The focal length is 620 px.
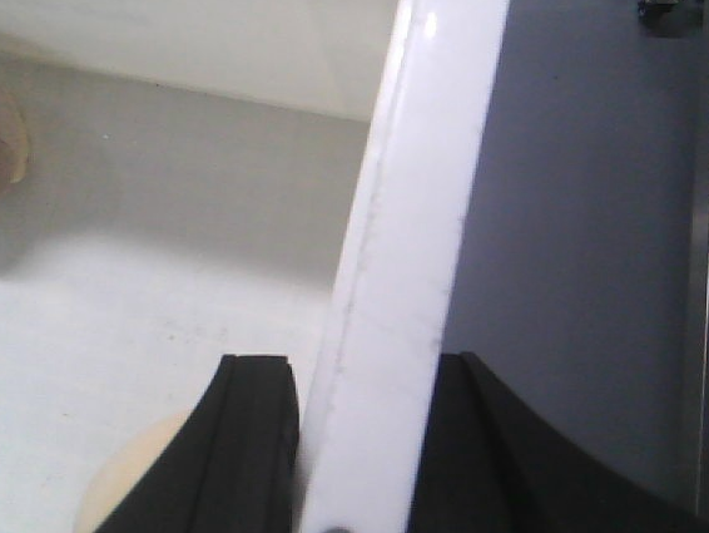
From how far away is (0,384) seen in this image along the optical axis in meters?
0.322

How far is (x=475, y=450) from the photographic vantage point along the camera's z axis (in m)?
0.086

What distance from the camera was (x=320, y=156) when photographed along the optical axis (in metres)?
0.334

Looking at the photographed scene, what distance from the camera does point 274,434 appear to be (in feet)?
0.284

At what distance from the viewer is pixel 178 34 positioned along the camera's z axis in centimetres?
27.6

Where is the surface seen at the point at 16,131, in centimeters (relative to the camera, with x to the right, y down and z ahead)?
(-18.9, -7.6, 34.4)

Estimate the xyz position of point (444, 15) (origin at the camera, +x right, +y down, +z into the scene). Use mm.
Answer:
(15, -42, 101)

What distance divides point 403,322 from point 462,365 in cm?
1.9

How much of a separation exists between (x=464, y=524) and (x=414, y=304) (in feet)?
0.100

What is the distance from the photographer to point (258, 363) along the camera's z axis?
0.105 meters

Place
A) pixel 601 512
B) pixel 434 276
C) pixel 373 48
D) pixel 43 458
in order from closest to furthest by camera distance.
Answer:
pixel 601 512, pixel 434 276, pixel 373 48, pixel 43 458

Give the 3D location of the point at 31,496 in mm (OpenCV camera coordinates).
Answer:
(-163, 116, 320)

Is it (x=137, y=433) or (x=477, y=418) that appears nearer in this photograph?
(x=477, y=418)

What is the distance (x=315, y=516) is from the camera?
8.4 cm

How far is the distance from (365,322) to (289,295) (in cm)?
22.7

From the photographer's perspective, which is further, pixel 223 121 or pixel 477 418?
pixel 223 121

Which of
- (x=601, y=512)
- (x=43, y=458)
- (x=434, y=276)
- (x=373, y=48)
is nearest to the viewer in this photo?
(x=601, y=512)

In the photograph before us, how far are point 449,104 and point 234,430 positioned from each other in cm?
5.9

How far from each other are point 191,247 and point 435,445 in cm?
24.6

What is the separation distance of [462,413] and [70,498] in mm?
300

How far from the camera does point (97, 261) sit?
1.044ft

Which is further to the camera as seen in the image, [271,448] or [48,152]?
[48,152]

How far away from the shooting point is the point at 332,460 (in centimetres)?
8.6
